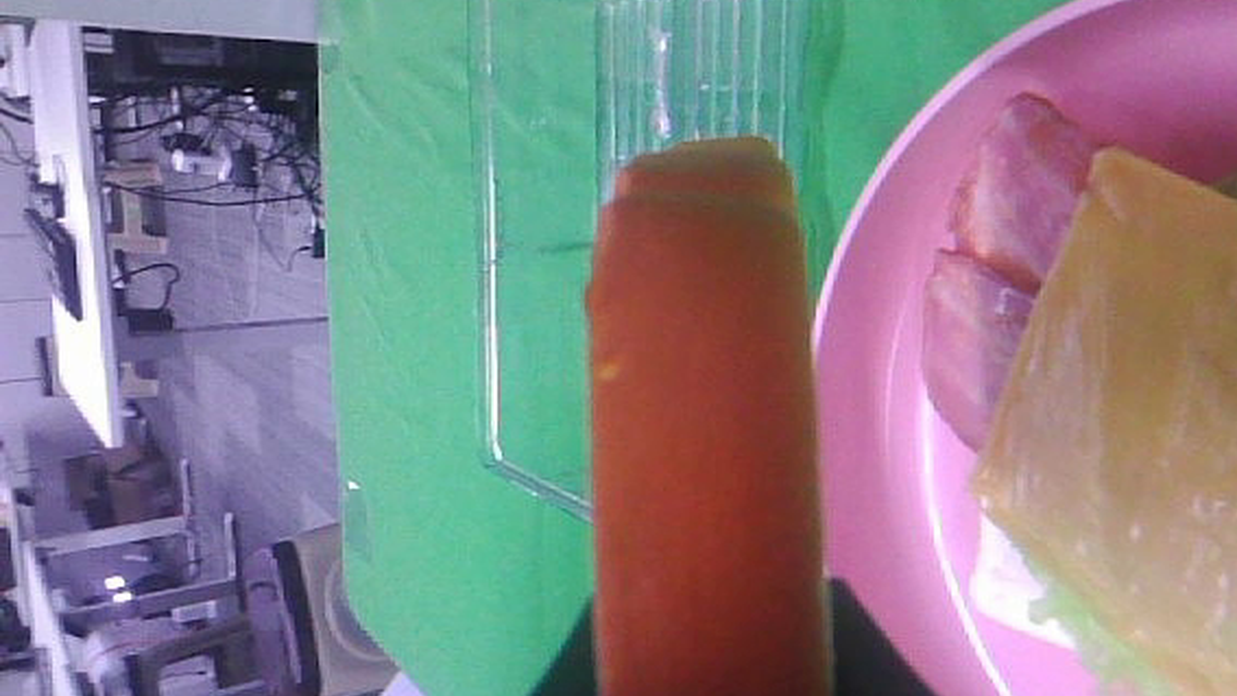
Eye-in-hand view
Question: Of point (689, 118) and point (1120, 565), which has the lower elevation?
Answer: Point (689, 118)

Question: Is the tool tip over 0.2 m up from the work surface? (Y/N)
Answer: N

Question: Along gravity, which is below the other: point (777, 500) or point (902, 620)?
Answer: Point (902, 620)

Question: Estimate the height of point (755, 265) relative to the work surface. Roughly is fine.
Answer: About 0.17 m

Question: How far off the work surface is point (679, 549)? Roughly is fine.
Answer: About 0.18 m

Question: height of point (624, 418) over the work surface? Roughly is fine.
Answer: About 0.18 m

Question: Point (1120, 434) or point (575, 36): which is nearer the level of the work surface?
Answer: Point (575, 36)

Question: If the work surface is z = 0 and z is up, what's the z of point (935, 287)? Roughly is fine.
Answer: About 0.02 m

